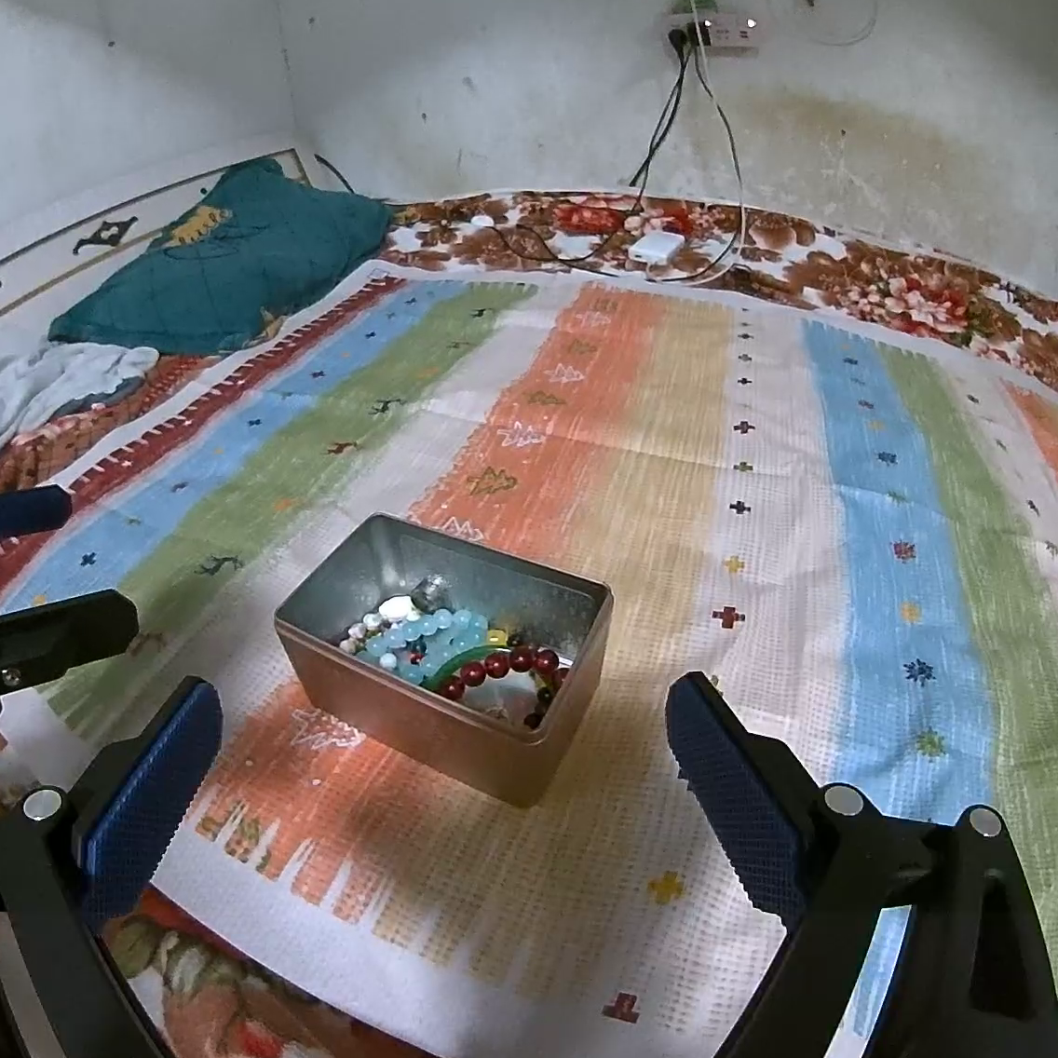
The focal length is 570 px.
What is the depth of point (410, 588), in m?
0.352
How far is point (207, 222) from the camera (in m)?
0.907
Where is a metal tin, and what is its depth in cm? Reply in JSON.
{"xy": [385, 557], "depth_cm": 33.7}
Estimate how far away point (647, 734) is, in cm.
26.2
